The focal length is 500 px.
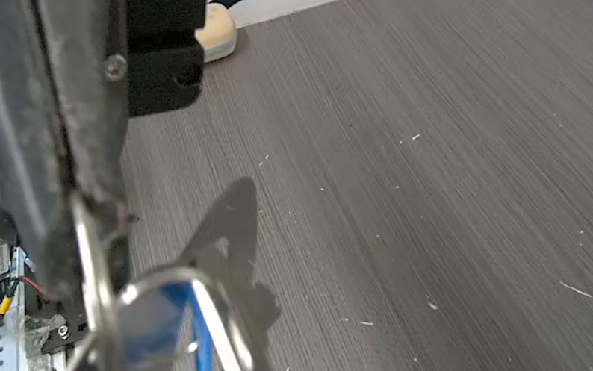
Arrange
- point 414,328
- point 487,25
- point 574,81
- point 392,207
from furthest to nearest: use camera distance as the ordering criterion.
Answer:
point 487,25 → point 574,81 → point 392,207 → point 414,328

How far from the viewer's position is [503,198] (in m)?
0.523

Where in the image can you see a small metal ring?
(92, 241)

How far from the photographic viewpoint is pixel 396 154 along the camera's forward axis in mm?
548

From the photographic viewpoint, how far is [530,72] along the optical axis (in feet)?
2.049

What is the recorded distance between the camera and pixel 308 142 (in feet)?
1.821

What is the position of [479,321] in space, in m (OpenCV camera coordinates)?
(0.141, 0.101, 0.453)

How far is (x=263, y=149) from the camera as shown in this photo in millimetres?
548

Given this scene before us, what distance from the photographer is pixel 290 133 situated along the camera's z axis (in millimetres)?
562

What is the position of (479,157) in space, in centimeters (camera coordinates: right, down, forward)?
(17.7, -2.9, 55.0)

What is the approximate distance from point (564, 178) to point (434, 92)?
0.150 m

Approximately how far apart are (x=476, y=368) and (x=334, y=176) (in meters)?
0.198

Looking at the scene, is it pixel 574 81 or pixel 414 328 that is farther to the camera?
pixel 574 81

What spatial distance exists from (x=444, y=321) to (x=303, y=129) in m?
0.228

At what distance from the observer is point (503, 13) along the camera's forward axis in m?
0.687

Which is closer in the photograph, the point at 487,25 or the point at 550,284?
the point at 550,284

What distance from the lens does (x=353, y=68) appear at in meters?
0.622

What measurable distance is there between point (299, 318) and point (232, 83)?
286 millimetres
